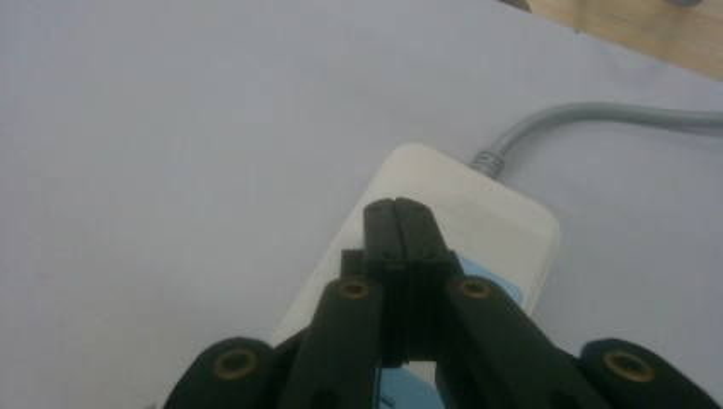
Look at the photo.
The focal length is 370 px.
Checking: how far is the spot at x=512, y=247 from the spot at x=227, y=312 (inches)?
Roughly 4.4 in
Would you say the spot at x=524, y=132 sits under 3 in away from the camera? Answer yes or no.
No
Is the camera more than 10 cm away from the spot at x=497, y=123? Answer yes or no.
Yes
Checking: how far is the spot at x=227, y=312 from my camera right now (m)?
Roughly 0.150 m
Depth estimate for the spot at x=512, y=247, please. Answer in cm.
Roughly 12.9 cm
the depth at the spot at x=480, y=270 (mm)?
Roughly 126 mm
